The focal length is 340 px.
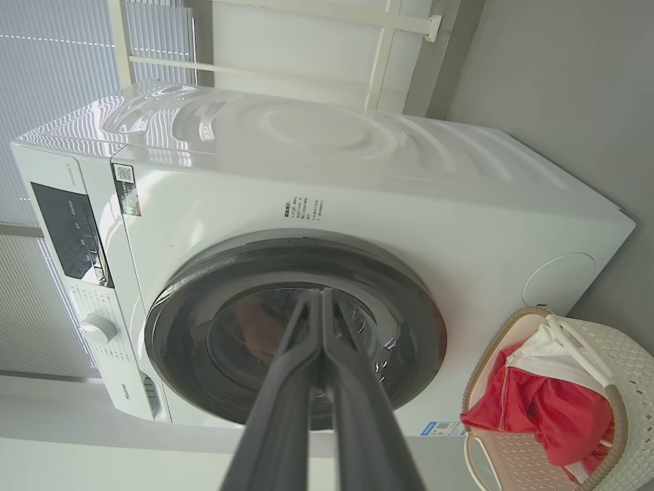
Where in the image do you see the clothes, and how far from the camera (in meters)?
(540, 406), 0.435 meters

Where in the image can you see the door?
[295, 258]

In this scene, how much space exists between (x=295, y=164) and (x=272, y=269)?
13.8cm

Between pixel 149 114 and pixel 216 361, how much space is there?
1.388 ft

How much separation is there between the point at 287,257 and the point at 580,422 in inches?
16.09

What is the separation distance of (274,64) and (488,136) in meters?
0.760

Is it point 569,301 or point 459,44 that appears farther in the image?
point 459,44

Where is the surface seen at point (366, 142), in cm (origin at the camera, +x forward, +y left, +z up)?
(59.2, -6.5, 17.5)

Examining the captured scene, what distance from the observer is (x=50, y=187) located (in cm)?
38.0

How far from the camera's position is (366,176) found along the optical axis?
0.438 m

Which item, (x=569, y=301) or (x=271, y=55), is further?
(x=271, y=55)

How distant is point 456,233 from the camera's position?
44.0 cm

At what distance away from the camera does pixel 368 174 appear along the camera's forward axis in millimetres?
448

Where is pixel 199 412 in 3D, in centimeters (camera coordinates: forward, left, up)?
(62.5, 25.5, -33.3)

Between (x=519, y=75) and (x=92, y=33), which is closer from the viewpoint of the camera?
(x=519, y=75)

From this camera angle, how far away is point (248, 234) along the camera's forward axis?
42.8cm

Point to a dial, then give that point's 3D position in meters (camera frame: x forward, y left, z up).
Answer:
(96, 328), at (0.488, 0.358, -0.128)

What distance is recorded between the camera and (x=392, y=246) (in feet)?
1.470

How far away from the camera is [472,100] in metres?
0.984

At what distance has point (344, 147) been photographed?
539 millimetres
